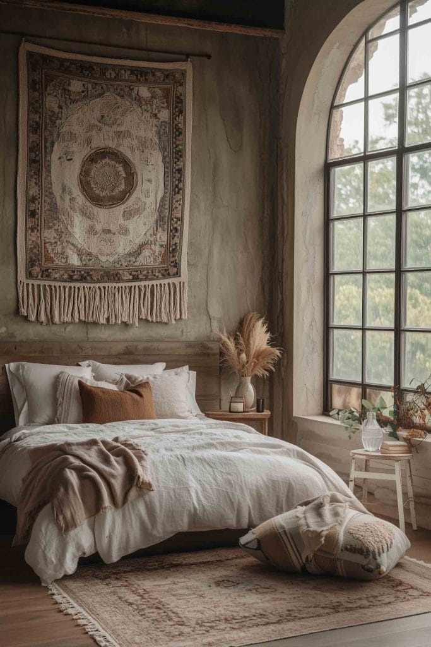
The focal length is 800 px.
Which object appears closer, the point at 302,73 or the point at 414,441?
the point at 414,441

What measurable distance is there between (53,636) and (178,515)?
1056 millimetres

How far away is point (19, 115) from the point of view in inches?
226

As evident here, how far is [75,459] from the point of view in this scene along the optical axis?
407cm

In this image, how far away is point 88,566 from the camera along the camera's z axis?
4.02m

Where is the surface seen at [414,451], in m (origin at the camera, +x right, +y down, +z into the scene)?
(1.27, 0.81, 5.09)

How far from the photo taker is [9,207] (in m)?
5.79

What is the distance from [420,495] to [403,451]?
0.40 metres

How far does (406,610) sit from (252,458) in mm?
1251

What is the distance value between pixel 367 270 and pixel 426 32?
1656 mm

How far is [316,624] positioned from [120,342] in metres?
3.26

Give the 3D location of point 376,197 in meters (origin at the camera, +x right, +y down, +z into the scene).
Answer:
(1.16, -0.91, 5.74)

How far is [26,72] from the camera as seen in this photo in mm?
5750

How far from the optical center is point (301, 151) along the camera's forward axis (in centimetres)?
627

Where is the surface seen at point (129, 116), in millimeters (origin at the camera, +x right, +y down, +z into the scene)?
(-654, -1574, 6082)

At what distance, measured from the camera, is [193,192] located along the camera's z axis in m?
6.34

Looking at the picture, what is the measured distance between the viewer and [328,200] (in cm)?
629

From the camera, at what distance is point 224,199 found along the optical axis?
21.1 feet

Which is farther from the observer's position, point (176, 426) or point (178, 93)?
point (178, 93)

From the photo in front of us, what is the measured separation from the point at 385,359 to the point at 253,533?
2145 mm
